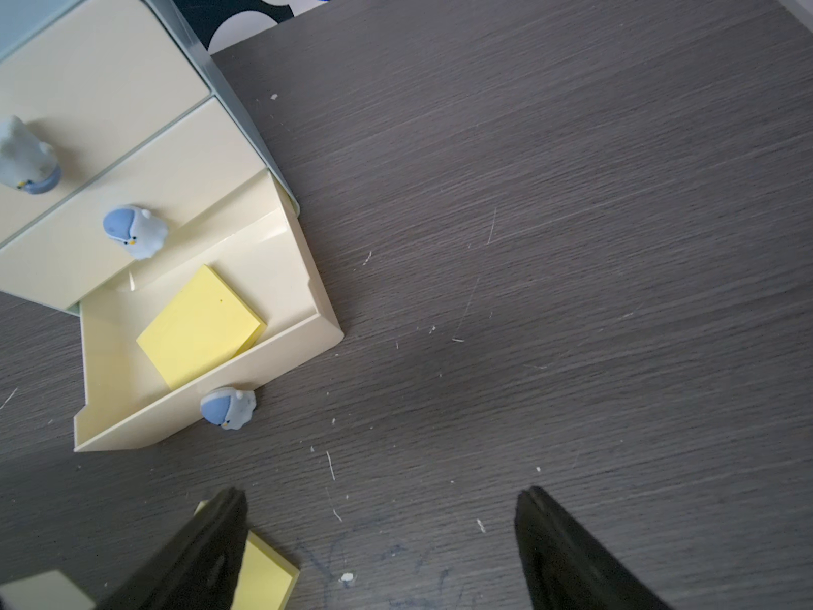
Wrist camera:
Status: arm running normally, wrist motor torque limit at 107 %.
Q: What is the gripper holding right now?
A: Nothing, it looks empty.
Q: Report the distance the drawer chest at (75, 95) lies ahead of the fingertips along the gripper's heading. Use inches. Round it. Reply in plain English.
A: Roughly 4 inches ahead of the tips.
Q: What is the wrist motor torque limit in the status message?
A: 107 %
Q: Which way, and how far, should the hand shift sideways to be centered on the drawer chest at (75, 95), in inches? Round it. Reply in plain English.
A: Just about 5 inches left.
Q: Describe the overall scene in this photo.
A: A small cream and pale blue drawer unit with bird-like knobs sits on a dark, wood-grained surface that has scratches and specks on it. Its lowest visible drawer is pulled open with a yellow pad of paper inside. Another yellow item lies near the bottom left, partly behind one of the two dark gripper fingers.
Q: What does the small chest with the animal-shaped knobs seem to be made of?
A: It seems to be made of plastic.
